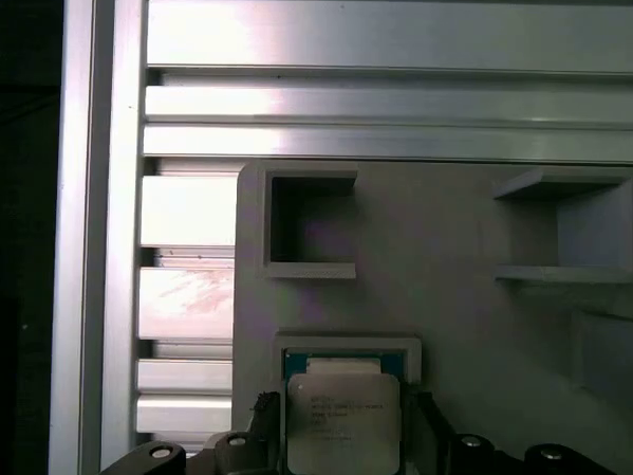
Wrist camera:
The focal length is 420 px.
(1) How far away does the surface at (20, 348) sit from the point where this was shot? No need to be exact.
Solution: 101 cm.
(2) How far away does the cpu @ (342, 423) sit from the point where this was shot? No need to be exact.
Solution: 15 cm.
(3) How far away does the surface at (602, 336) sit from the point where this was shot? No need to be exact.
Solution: 16 cm.
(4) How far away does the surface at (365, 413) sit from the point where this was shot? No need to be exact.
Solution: 15 cm.
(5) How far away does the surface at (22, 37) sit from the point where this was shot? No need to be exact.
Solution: 104 cm.
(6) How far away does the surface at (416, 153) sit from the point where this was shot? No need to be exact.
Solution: 18 cm.
